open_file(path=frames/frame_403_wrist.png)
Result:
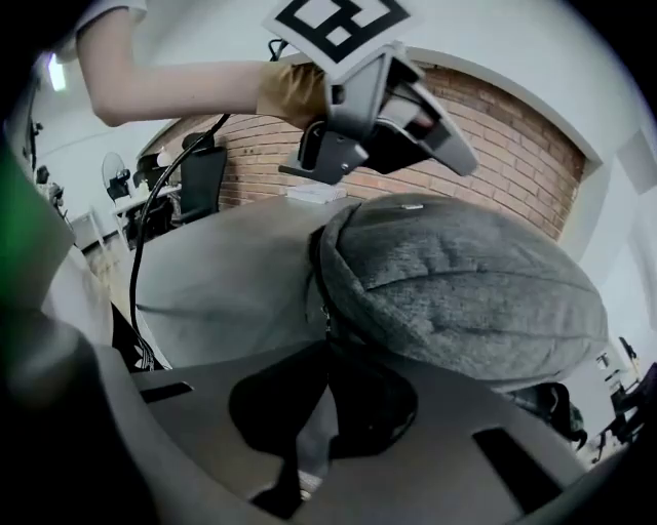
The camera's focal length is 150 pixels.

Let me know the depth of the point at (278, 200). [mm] Seen from the camera, the point at (278, 200) lies at a depth of 525 millimeters.
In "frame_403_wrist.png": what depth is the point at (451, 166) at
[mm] The distance from the camera to the point at (451, 166) is 96 millimeters.
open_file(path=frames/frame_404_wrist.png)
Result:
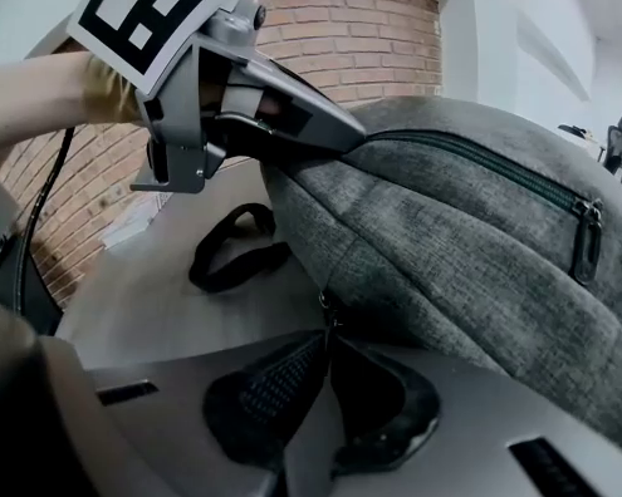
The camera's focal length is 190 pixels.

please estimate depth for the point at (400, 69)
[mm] Looking through the camera, the point at (400, 69) is about 523 millimeters away.
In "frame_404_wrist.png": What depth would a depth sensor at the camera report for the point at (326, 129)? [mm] The point at (326, 129) is at a depth of 110 millimeters.
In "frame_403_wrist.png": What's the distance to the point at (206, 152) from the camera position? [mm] The point at (206, 152) has a depth from the camera of 641 millimeters.
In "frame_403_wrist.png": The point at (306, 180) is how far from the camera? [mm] From where the picture was taken, the point at (306, 180) is about 754 millimeters away.
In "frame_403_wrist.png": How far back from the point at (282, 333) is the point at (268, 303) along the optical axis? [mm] The distance from the camera to the point at (268, 303) exceeds that to the point at (282, 333) by 26 millimeters.
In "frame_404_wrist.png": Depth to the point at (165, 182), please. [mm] The range from the camera to the point at (165, 182) is 116 millimeters.
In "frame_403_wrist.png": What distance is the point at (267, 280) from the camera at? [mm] The scene depth at the point at (267, 280) is 193 millimeters.
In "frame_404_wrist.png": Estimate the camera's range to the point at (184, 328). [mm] The point at (184, 328) appears at a camera distance of 178 millimeters.
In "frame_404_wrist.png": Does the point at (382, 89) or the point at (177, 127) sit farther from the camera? Of the two, the point at (382, 89) and the point at (177, 127), the farther is the point at (382, 89).
